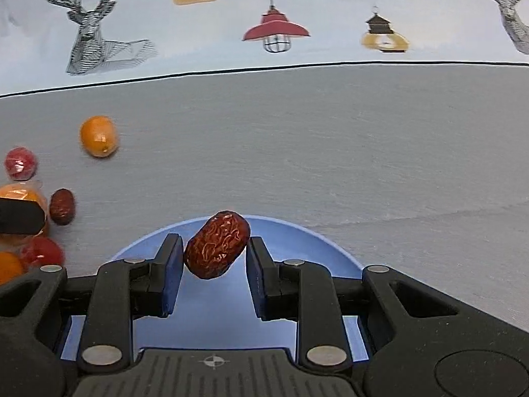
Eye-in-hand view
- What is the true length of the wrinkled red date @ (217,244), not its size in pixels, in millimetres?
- I'd say 30 mm.
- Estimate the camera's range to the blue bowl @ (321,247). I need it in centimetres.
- 22.6 cm.
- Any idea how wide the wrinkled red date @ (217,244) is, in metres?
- My estimate is 0.018 m.
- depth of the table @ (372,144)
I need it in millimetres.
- Roughly 313 mm.
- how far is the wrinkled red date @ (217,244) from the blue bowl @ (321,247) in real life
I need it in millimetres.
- I'd say 107 mm.
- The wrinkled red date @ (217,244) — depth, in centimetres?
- About 14.4 cm.
